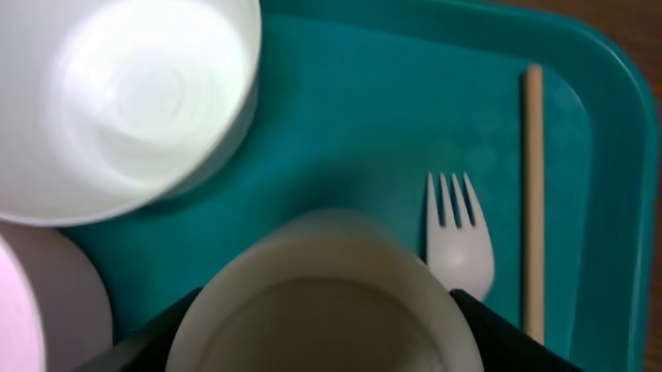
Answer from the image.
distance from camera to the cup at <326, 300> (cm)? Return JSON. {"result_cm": 5.7}
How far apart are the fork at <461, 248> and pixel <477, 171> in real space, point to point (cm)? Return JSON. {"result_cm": 3.8}
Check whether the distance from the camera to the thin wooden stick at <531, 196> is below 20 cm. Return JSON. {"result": true}
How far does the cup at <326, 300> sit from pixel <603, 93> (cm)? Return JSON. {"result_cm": 15.9}
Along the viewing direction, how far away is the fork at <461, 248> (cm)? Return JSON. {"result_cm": 12.8}
